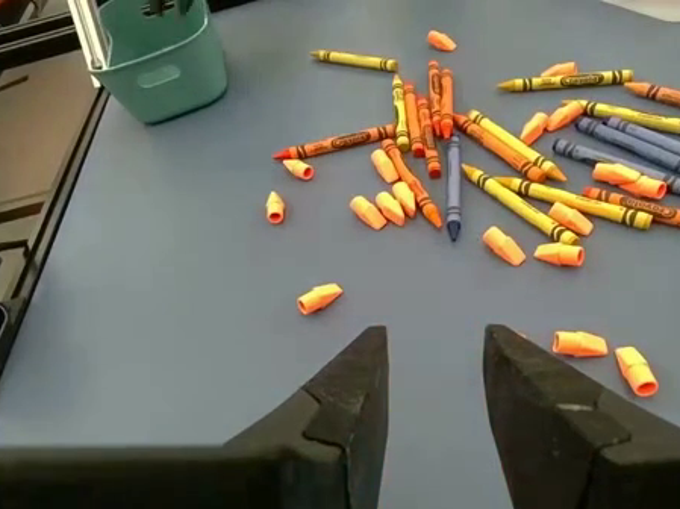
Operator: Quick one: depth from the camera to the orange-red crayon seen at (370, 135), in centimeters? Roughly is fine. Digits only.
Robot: 36
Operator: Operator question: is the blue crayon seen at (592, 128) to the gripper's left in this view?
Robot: no
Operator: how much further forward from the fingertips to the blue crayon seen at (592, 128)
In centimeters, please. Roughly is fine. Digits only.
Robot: 23
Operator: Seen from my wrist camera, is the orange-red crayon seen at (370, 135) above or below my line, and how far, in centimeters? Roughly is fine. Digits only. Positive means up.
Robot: 2
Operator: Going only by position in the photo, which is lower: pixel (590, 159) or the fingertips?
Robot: the fingertips
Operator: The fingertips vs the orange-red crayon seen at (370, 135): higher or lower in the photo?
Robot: lower
